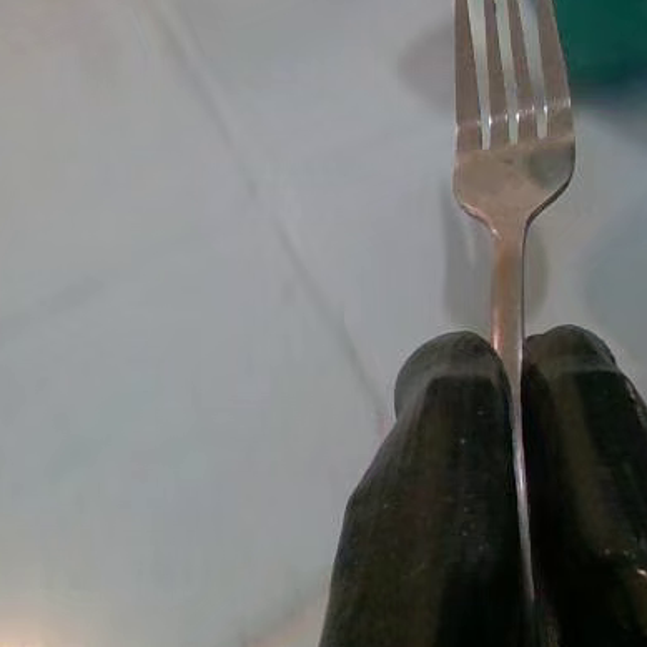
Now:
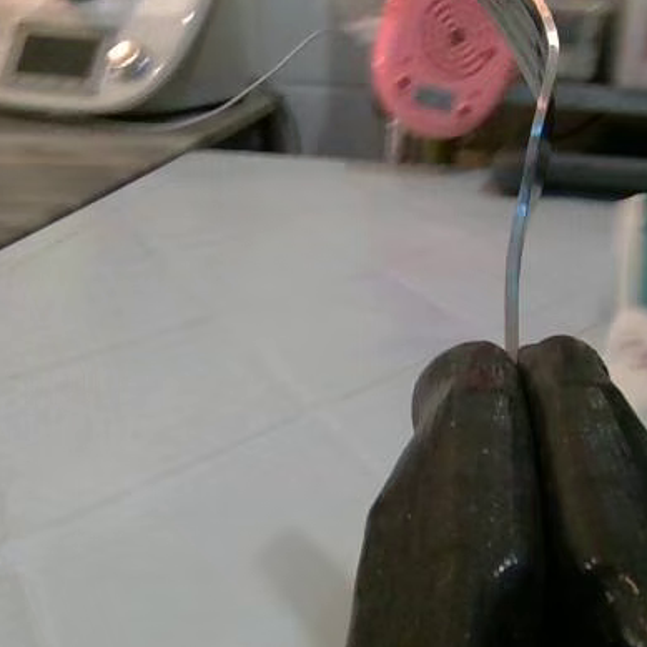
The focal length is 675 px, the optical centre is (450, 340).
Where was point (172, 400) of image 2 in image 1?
[27, 86]
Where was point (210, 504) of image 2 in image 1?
[7, 171]
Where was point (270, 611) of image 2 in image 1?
[9, 256]
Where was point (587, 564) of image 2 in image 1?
on the gripper
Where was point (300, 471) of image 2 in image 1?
[110, 135]
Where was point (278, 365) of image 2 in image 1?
[151, 42]
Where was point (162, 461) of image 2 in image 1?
out of view
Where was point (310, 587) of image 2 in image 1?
[59, 235]
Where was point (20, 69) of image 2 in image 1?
out of view
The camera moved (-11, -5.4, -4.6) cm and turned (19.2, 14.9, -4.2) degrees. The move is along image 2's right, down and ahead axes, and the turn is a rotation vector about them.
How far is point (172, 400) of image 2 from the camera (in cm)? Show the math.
In image 1: (27, 86)
Lens distortion: small
Without the rotation = (27, 86) rotated by (-19.2, -14.9, 4.2) degrees = (-203, 256)
Disparity in x = -203 - 172 = -375 px
Pixels from centre = -203 - 450 = -653 px
Depth = (focal length · move right - pixels from centre · move ahead) / disparity = (675 · (-11) - (-653) · (-4.6)) / (-375) = (-7425 - 3003.8) / (-375) = -10428.8 / (-375) = 27.8 cm
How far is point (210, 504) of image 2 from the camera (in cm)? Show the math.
In image 1: (7, 171)
Lens distortion: small
Without the rotation = (7, 171) rotated by (-19.2, -14.9, 4.2) degrees = (-267, 344)
Disparity in x = -267 - 210 = -477 px
Pixels from centre = -267 - 450 = -717 px
Depth = (focal length · move right - pixels from centre · move ahead) / disparity = (675 · (-11) - (-717) · (-4.6)) / (-477) = (-7425 - 3298.2) / (-477) = -10723.2 / (-477) = 22.5 cm
